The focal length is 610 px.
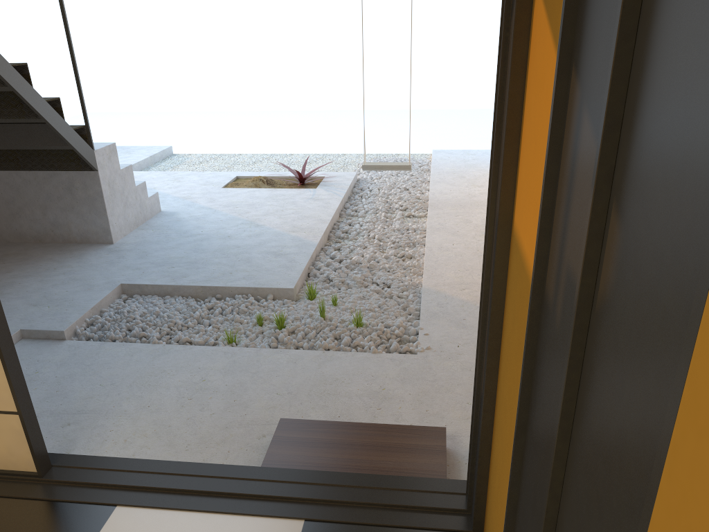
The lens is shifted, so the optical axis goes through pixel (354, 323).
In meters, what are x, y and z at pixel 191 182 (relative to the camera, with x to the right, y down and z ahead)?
(-1.79, -1.55, 6.71)

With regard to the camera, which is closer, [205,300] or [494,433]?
[494,433]

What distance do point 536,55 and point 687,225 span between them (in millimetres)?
849

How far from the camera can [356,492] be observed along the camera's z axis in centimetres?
212

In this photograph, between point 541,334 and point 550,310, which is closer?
point 550,310

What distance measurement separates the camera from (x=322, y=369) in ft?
10.4

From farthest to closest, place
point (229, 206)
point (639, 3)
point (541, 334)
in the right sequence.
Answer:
1. point (229, 206)
2. point (541, 334)
3. point (639, 3)

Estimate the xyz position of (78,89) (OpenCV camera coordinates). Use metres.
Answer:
(-1.97, -1.68, 4.37)

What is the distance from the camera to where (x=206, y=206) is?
5808mm

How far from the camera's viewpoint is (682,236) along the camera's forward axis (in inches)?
20.6

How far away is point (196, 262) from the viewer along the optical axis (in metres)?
4.46

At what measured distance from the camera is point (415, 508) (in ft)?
6.75

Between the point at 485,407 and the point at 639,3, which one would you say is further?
the point at 485,407

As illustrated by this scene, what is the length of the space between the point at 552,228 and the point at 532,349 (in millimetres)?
258

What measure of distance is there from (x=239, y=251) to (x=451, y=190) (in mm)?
2677

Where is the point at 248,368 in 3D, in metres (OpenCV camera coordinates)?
(-0.55, 0.24, 3.19)

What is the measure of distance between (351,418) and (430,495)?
29.2 inches

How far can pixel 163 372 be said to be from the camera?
10.4ft

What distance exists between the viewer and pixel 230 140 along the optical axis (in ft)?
43.8

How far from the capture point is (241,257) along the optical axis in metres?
4.54

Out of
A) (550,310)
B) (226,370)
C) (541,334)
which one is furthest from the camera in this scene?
(226,370)

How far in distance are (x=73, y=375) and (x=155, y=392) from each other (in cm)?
51

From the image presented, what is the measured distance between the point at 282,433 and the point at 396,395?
654 mm
